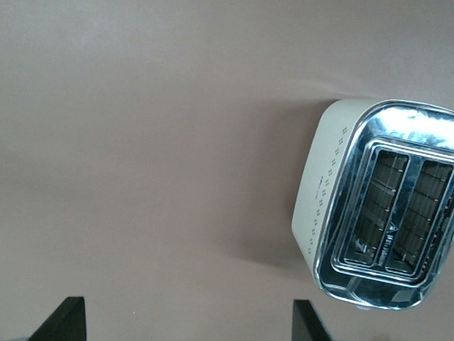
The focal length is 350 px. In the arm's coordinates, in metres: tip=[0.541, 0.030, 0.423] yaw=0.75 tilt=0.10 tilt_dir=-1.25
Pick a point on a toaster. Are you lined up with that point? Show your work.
Toaster: at (389, 204)
Going straight down, the gripper lands at: (217, 161)
Gap right in the image: about 0.206 m
Gap up in the image: about -0.024 m
Image right, in the arm's axes = (cos(yaw), sin(yaw)) = (cos(0.75), sin(0.75)) = (0.732, 0.682)
Image up, in the arm's axes = (-sin(yaw), cos(yaw)) = (-0.682, 0.732)
Move = gap right * image right + gap up * image up = 0.206 * (0.732, 0.682) + (-0.024) * (-0.682, 0.732) = (0.167, 0.123) m
Target = tip + move = (0.541, 0.030) + (0.167, 0.123) = (0.708, 0.153) m
Length of the move = sqrt(0.167^2 + 0.123^2) = 0.207 m
Lined up (within 0.02 m)? 0.207 >= 0.02, so no
